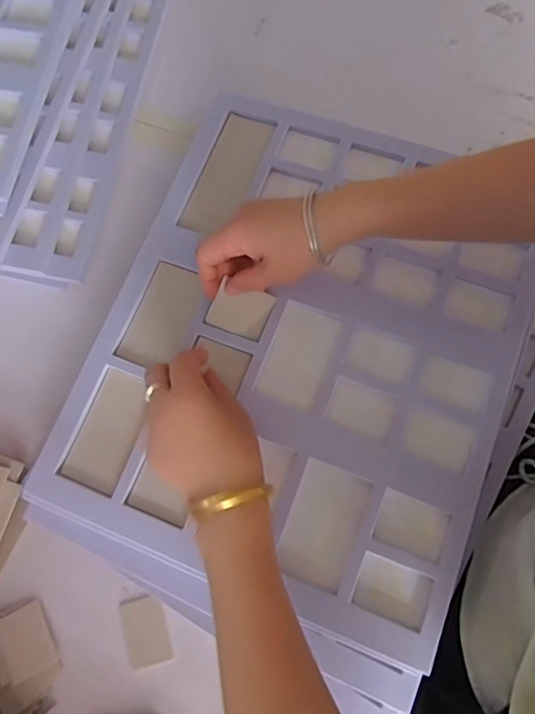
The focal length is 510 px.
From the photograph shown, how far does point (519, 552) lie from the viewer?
0.387m

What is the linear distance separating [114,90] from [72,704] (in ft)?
1.969

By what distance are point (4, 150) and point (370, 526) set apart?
479mm

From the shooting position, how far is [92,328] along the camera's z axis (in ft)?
1.727

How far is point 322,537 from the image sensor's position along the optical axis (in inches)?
16.39

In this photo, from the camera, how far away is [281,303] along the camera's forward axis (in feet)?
1.498

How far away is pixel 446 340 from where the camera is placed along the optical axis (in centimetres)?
45.1

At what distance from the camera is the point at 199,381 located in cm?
36.7

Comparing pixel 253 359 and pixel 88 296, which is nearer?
pixel 253 359

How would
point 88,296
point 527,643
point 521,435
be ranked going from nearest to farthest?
point 527,643, point 521,435, point 88,296

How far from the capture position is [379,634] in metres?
0.398

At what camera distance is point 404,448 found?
1.398 ft

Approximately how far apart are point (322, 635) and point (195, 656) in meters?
0.117

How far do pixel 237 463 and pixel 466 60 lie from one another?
1.688 ft

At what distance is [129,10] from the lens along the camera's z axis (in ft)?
1.883

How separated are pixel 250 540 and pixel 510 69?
0.568 metres

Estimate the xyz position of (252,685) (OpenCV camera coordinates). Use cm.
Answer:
(-0.9, 18.0, 29.1)

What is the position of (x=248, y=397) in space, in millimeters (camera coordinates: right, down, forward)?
(-16, 35, 441)

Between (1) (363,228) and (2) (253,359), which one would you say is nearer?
(1) (363,228)

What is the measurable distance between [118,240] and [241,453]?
0.308m

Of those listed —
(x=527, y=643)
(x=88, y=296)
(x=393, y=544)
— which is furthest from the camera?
(x=88, y=296)

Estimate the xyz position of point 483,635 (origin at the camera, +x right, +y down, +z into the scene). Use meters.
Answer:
(0.159, 0.204, 0.391)

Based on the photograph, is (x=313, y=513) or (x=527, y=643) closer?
(x=527, y=643)
